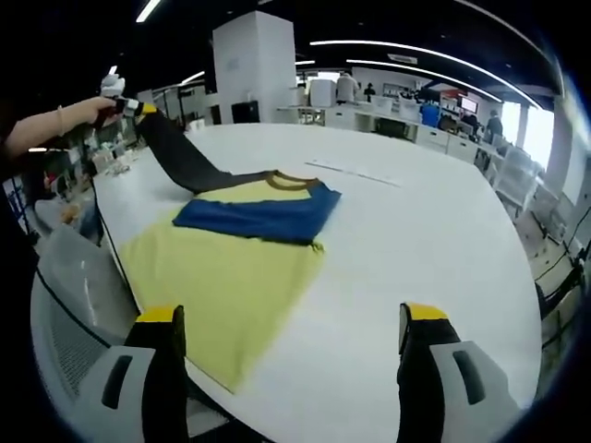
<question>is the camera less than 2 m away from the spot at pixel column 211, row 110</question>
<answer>Nope.</answer>
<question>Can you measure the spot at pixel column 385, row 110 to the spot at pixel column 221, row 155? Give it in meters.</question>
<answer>2.08</answer>
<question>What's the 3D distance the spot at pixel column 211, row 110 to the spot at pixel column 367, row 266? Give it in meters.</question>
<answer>4.10</answer>
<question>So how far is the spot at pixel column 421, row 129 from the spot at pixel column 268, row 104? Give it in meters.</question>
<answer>2.19</answer>
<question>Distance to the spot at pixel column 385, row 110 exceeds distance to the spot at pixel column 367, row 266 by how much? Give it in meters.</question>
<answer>1.58</answer>
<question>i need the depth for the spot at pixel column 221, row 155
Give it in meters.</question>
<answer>0.72</answer>
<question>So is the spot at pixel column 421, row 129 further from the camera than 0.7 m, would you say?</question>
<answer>Yep.</answer>
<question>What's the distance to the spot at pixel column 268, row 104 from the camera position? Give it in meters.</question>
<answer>2.61</answer>
